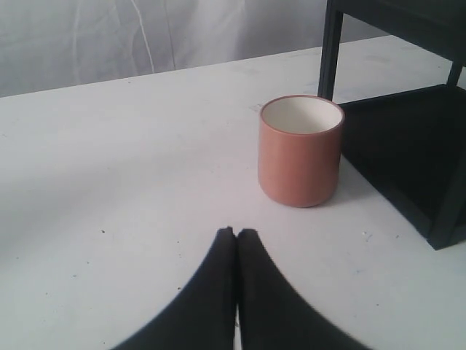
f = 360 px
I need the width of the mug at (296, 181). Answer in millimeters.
approximately 78 mm

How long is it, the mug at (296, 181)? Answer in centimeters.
approximately 12 cm

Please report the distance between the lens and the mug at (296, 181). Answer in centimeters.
approximately 34 cm

